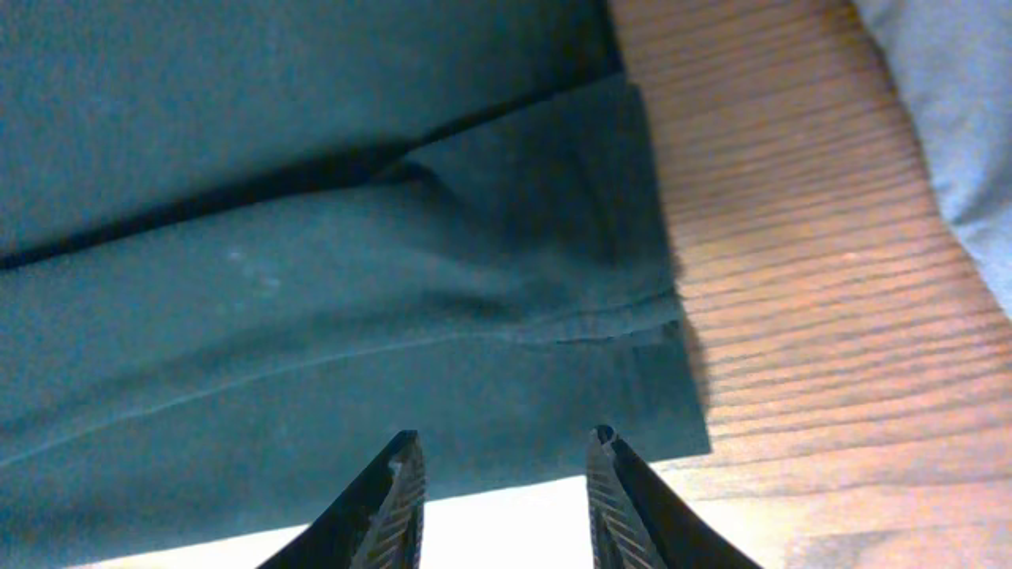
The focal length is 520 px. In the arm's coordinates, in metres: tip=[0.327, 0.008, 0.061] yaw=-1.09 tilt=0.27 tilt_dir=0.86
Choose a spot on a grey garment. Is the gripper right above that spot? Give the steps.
Grey garment: at (943, 40)
Where the gripper would land: (525, 349)
Error right in the picture: about 0.105 m
Error up in the picture: about 0.089 m
Picture right, in the arm's axes = (cos(yaw), sin(yaw)) = (cos(-1.09), sin(-1.09)) = (0.462, -0.887)
Picture up, in the arm's axes = (-sin(yaw), cos(yaw)) = (0.887, 0.462)
Move = error right * picture right + error up * picture up = 0.105 * (0.462, -0.887) + 0.089 * (0.887, 0.462) = (0.127, -0.052) m
New position = tip + move = (0.327, 0.008) + (0.127, -0.052) = (0.454, -0.044) m
Distance to move = sqrt(0.127^2 + (-0.052)^2) = 0.137 m
Lined up (within 0.02 m)? 0.137 >= 0.02, so no
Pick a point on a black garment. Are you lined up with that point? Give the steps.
Black garment: at (434, 297)
Where the gripper would land: (525, 349)
Error right in the picture: about -0.030 m
Error up in the picture: about 0.017 m
Picture right, in the arm's axes = (cos(yaw), sin(yaw)) = (cos(-1.09), sin(-1.09)) = (0.462, -0.887)
Picture up, in the arm's axes = (-sin(yaw), cos(yaw)) = (0.887, 0.462)
Move = error right * picture right + error up * picture up = -0.030 * (0.462, -0.887) + 0.017 * (0.887, 0.462) = (0.001, 0.034) m
New position = tip + move = (0.327, 0.008) + (0.001, 0.034) = (0.328, 0.042) m
Distance to move = sqrt(0.001^2 + 0.034^2) = 0.034 m
Lined up (within 0.02 m)? 0.034 >= 0.02, so no
